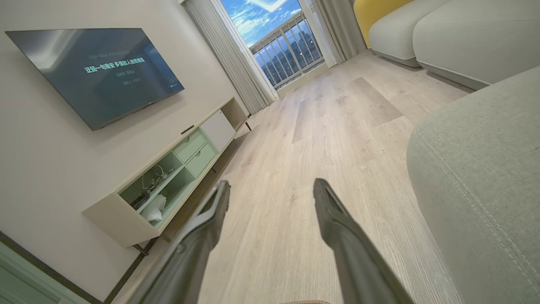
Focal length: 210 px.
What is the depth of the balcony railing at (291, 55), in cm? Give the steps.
Real size ≈ 89.1 cm
Edges: (275, 30), (303, 73)
Apparent size = √((303 - 275)² + (73 - 30)²) = 51 px
Distance = focal length × real size / apparent size = 210 × 89.1 / 51 = 366.9 cm
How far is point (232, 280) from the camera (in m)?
0.846
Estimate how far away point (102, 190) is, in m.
1.396
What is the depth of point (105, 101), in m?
1.566
